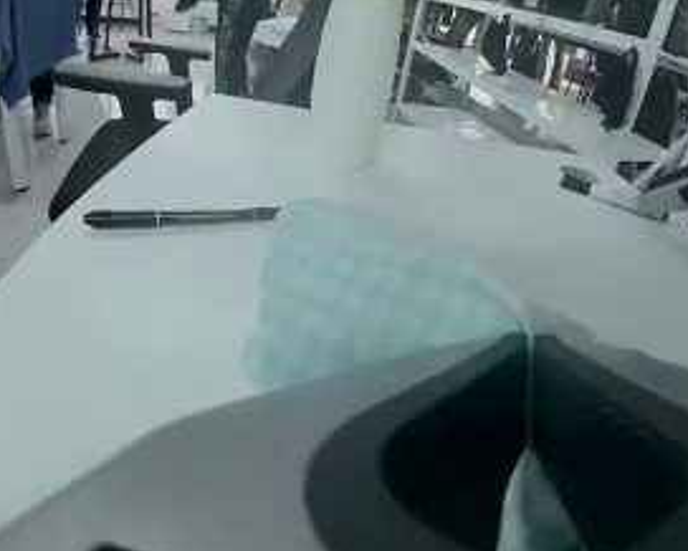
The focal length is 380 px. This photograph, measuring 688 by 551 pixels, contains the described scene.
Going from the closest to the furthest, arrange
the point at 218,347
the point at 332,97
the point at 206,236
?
the point at 218,347 → the point at 206,236 → the point at 332,97

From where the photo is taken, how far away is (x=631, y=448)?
67 mm

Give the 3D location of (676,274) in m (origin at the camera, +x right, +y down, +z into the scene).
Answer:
(0.296, 0.020, 0.269)

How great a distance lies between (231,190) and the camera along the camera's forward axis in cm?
33.1

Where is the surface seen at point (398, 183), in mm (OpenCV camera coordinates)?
(50, -89, 373)

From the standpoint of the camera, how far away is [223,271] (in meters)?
0.26

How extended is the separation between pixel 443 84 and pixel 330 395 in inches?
135.47

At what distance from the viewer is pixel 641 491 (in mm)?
68

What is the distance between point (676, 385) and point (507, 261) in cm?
23.0

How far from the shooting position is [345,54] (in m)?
0.30

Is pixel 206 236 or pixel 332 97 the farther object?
pixel 332 97

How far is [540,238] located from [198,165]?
12.31 inches

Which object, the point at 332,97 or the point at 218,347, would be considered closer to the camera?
the point at 218,347

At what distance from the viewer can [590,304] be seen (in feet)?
0.80

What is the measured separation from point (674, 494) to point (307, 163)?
0.37 meters

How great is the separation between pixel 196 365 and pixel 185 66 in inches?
46.40

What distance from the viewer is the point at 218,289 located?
0.810 ft

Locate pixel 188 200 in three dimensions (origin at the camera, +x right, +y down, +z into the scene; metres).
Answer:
(-0.121, -0.051, 0.313)

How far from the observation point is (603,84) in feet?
2.96

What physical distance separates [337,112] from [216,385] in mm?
242

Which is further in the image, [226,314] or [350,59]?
[350,59]

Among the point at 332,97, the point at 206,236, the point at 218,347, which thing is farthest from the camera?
the point at 332,97

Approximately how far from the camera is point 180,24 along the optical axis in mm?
4253
